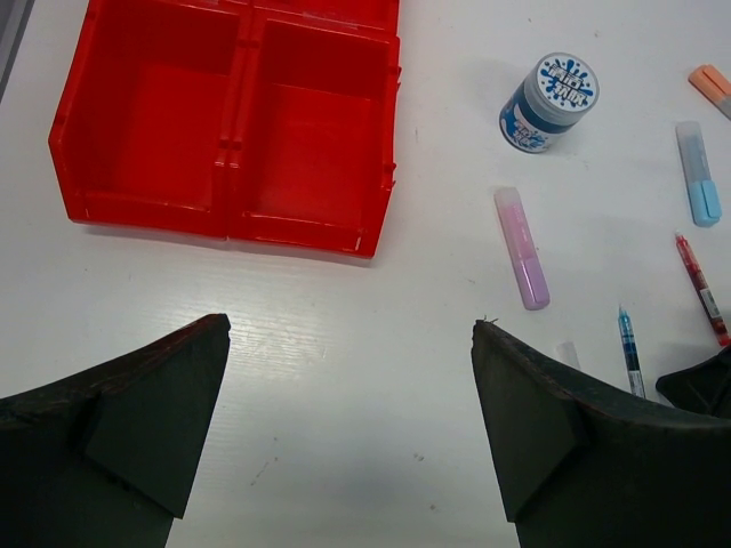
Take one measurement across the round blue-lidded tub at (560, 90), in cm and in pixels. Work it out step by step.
Physical size: about 6.0 cm
Edge pixels: (525, 80), (572, 127)
Size in the image = sqrt((572 - 525)^2 + (127 - 80)^2) = 66 px
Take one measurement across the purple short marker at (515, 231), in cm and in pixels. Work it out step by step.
Physical size: about 11.8 cm
Edge pixels: (503, 188), (539, 308)
Size in the image = sqrt((539 - 503)^2 + (308 - 188)^2) = 125 px
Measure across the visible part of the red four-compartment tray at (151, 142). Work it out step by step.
Physical size: about 23.9 cm
Edge pixels: (57, 112), (393, 129)
Size in the image = sqrt((393 - 57)^2 + (129 - 112)^2) = 336 px
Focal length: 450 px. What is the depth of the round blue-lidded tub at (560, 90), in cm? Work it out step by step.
Depth = focal length * physical size / size in the image = 450 * 6.0 / 66 = 40.9 cm
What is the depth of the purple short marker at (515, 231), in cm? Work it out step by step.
Depth = focal length * physical size / size in the image = 450 * 11.8 / 125 = 42.5 cm
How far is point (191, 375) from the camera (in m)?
0.12
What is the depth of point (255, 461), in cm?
34.9
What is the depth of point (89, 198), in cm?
32.9
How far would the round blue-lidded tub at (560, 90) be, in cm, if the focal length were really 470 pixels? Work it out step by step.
Depth = focal length * physical size / size in the image = 470 * 6.0 / 66 = 42.7 cm
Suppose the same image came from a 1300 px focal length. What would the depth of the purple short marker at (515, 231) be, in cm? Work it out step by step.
Depth = focal length * physical size / size in the image = 1300 * 11.8 / 125 = 122.7 cm
